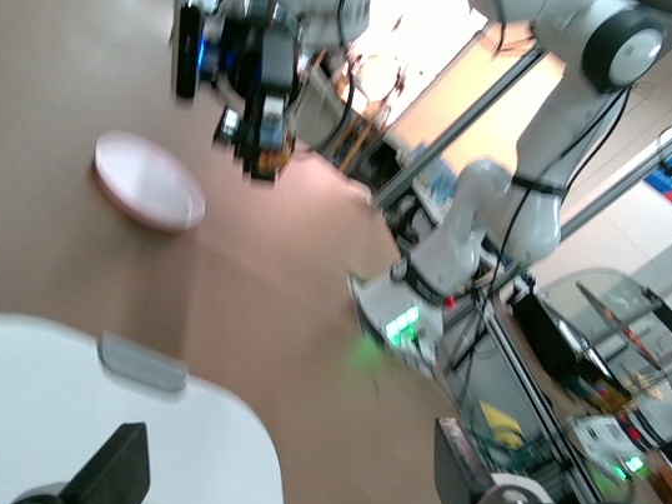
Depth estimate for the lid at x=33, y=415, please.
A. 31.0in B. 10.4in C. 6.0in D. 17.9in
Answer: B
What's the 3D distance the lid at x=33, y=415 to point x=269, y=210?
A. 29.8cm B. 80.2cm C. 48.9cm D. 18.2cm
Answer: B
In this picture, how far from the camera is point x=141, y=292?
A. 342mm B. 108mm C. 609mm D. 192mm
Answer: C
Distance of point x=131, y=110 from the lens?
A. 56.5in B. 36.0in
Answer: B
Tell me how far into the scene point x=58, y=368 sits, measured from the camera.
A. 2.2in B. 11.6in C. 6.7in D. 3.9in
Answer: B
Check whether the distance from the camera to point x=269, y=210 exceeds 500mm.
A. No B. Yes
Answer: B
